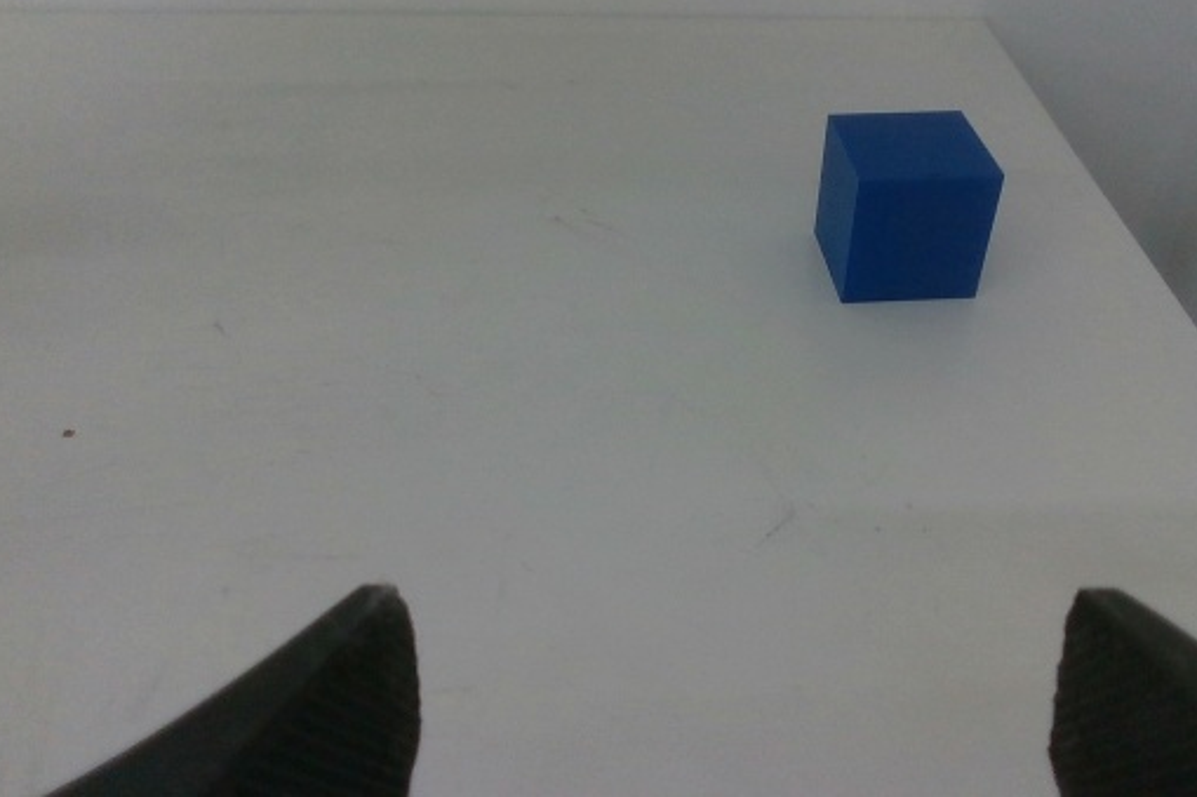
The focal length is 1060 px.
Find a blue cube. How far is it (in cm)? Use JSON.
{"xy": [908, 198], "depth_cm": 35.6}
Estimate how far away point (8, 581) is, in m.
0.279
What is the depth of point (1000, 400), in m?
0.347
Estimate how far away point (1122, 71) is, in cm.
63.1
